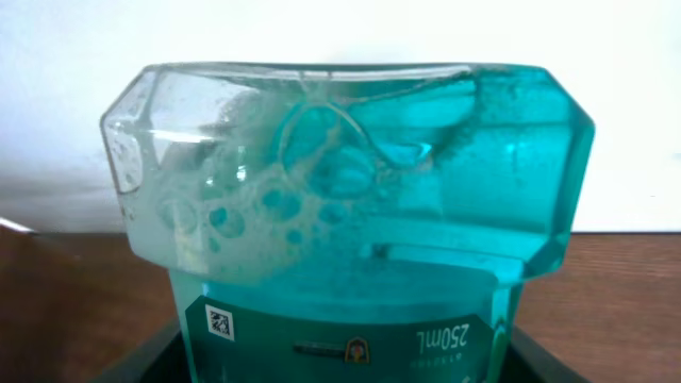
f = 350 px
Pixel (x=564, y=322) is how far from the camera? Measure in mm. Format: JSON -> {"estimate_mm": 263}
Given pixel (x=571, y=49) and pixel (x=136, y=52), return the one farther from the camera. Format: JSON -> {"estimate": "pixel (x=136, y=52)"}
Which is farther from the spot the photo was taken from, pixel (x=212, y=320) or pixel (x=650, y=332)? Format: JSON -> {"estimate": "pixel (x=650, y=332)"}
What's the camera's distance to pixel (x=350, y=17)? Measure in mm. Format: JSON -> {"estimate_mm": 174}
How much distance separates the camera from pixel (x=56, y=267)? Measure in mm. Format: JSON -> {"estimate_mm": 592}
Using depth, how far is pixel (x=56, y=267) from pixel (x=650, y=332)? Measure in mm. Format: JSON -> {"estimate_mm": 790}
